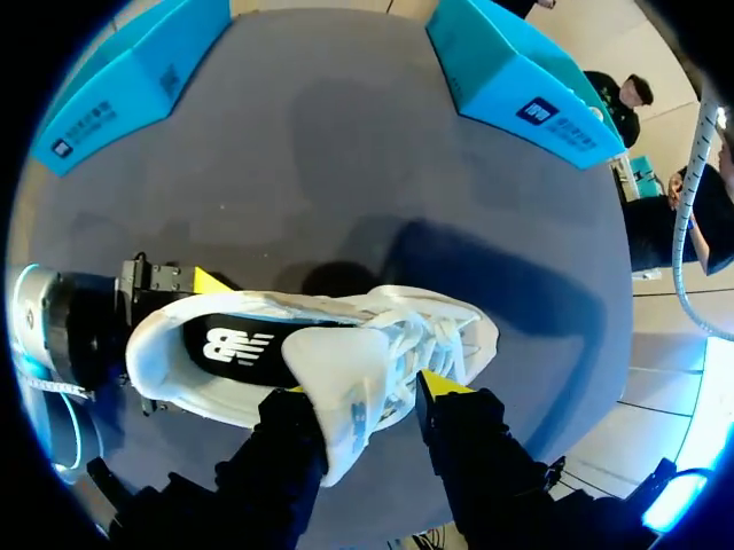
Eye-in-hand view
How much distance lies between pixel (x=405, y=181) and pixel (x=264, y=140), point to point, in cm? Approximately 16.2 centimetres.
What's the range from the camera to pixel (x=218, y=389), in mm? Depth: 137 millimetres.
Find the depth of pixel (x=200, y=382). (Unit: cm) Estimated at 13.0 centimetres.
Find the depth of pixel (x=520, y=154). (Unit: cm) Somewhere near 30.0 centimetres.
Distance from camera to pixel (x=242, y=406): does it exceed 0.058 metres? Yes.
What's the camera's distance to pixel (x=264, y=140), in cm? Pixel (x=264, y=140) sits about 20.3 centimetres away.
